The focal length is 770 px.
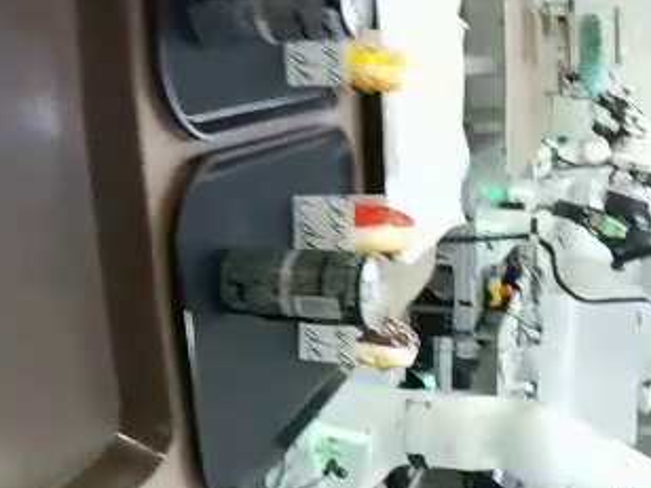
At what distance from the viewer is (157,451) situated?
0.44m

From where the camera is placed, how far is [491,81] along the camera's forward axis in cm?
249.5

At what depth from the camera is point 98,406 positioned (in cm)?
41.3

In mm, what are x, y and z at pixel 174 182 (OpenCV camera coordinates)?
(-98, -40, 489)

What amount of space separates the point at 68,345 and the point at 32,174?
0.305ft

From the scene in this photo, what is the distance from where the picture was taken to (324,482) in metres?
1.16

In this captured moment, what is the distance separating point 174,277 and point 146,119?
10.4 cm

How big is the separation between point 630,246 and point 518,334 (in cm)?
174.7

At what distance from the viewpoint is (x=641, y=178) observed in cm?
110.6

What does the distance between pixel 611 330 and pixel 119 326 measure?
2.75 meters

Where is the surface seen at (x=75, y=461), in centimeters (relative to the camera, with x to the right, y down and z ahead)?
(-13.8, 11.8, 39.3)

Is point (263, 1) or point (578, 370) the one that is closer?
point (263, 1)

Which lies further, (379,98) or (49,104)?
(379,98)

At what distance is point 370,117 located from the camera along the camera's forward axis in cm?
82.6

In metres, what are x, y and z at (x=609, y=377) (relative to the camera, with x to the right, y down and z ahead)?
(1.114, 0.517, 2.830)

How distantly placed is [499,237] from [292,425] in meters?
1.95

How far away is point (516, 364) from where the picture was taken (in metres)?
2.73

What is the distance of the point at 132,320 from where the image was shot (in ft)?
1.40

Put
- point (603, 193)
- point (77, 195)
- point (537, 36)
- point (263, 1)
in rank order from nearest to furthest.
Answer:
point (77, 195), point (263, 1), point (603, 193), point (537, 36)

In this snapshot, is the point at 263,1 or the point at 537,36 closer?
the point at 263,1

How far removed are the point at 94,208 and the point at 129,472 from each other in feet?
0.50

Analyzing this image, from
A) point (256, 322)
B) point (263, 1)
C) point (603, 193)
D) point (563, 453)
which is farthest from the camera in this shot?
point (603, 193)

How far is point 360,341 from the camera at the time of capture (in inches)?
26.77
